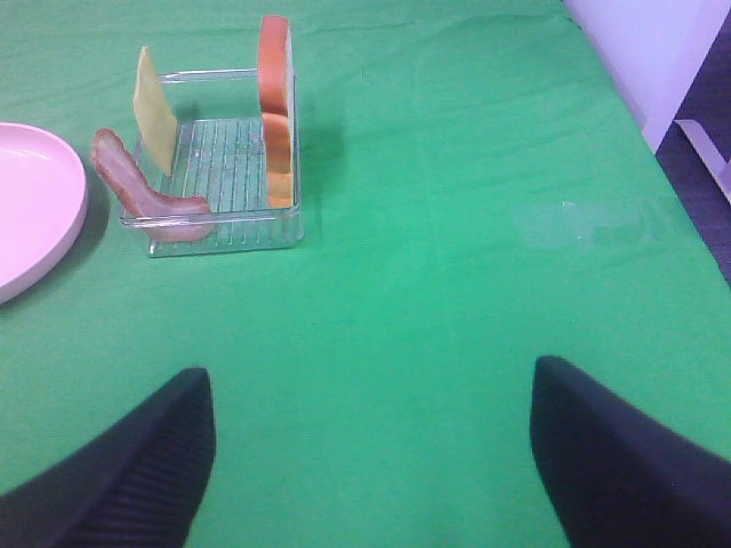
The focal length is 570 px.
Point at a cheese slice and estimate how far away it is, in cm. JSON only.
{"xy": [155, 119], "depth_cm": 50.5}
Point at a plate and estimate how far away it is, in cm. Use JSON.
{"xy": [41, 170], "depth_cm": 50.8}
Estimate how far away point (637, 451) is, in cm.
8.1
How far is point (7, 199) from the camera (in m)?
0.483
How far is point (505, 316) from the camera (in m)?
0.422
